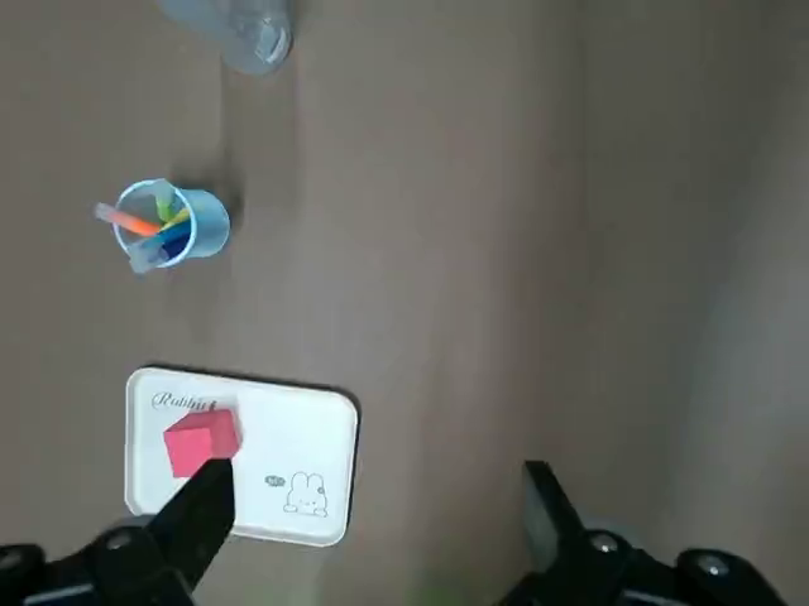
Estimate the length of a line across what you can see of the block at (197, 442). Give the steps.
Physical size: about 8.1 cm
Endpoints: (168, 450), (236, 433)
Size in pixels = sqrt((236 - 168)^2 + (450 - 433)^2) = 70 px
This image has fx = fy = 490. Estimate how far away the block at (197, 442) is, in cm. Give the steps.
Depth = focal length * physical size / size in pixels = 490 * 8.1 / 70 = 56.7 cm
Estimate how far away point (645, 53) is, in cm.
54.2
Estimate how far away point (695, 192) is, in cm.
56.4
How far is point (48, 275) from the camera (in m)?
0.621
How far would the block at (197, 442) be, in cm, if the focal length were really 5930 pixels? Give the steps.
Depth = focal length * physical size / size in pixels = 5930 * 8.1 / 70 = 686.2 cm
